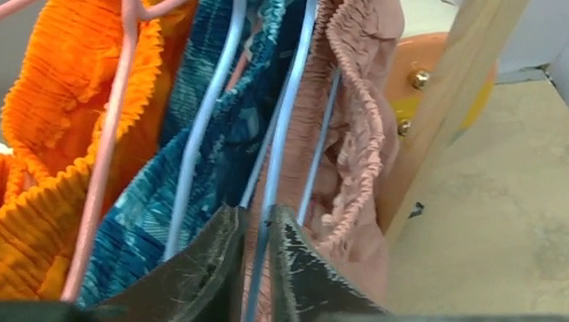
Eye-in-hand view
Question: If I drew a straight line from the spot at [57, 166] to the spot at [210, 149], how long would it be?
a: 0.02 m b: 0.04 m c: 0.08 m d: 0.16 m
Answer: c

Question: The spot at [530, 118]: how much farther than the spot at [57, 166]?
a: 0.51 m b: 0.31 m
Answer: a

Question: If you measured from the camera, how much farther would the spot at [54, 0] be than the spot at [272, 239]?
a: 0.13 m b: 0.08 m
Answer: a

